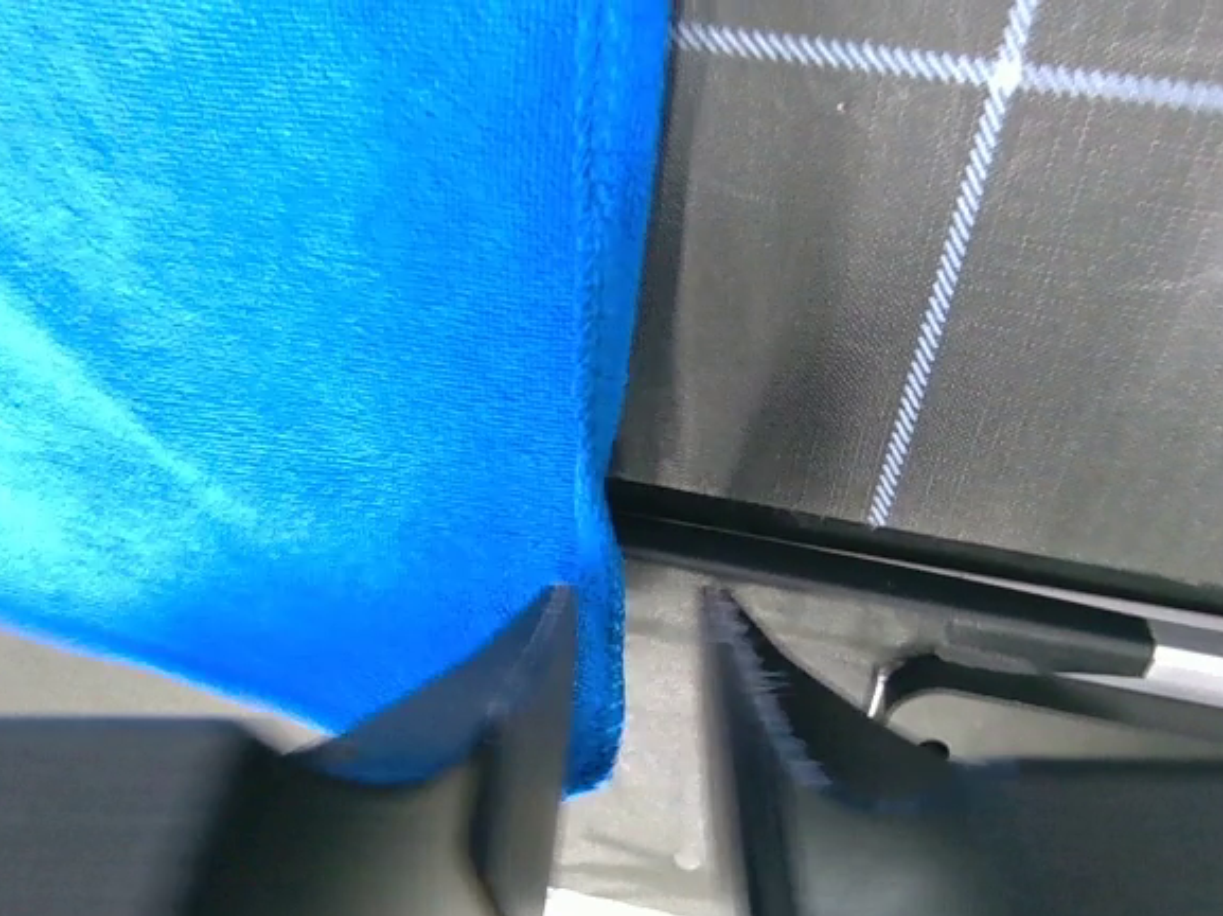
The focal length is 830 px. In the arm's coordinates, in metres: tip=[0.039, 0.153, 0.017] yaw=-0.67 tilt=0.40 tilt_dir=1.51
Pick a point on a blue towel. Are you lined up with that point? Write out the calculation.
Blue towel: at (304, 253)
Spot straight below the gripper: (648, 575)
Error right in the image ≈ -0.057 m
Error up in the image ≈ 0.058 m
Image right, in the arm's axes = (cos(yaw), sin(yaw)) = (cos(-0.67), sin(-0.67)) = (0.784, -0.621)
Image up, in the arm's axes = (-sin(yaw), cos(yaw)) = (0.621, 0.784)
Move = error right × image right + error up × image up = -0.057 × (0.784, -0.621) + 0.058 × (0.621, 0.784) = (-0.009, 0.081) m
Goal = tip + move = (0.039, 0.153) + (-0.009, 0.081) = (0.030, 0.234) m
Distance to move = √((-0.009)² + 0.081²) = 0.081 m
Lined up (within 0.02 m)? 0.081 ≥ 0.02, so no
